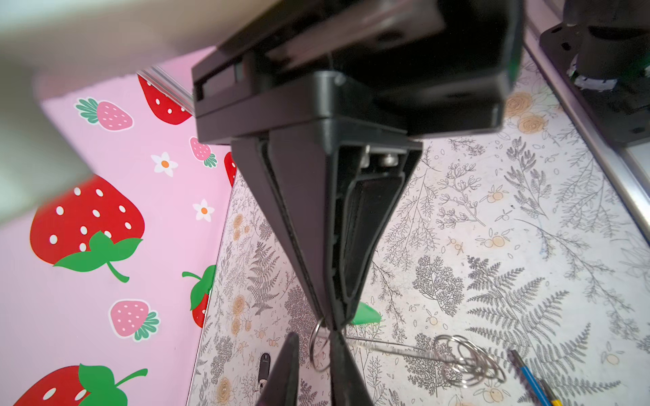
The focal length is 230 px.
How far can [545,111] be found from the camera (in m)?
0.30

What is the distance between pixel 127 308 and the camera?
47.3 centimetres

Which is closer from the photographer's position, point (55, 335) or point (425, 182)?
point (425, 182)

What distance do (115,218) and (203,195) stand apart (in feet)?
0.71

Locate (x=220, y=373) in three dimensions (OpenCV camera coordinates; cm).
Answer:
(-19.3, 30.7, 46.5)

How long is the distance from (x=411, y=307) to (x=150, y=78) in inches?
31.13

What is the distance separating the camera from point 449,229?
317 millimetres

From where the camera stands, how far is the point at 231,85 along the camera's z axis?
2.82 inches

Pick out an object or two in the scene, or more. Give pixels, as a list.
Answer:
- split ring (318, 348)

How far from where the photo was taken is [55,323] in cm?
39.0

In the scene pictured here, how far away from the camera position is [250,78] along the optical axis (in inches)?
2.46

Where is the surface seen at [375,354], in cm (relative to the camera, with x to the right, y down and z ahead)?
(8.4, 18.2, 31.4)

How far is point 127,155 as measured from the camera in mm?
536

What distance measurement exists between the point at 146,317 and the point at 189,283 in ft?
0.35

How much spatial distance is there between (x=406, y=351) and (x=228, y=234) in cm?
51.1

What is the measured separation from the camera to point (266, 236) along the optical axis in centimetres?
54.0

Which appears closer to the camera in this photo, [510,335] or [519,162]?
[510,335]

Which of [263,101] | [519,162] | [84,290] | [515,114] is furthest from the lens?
[84,290]
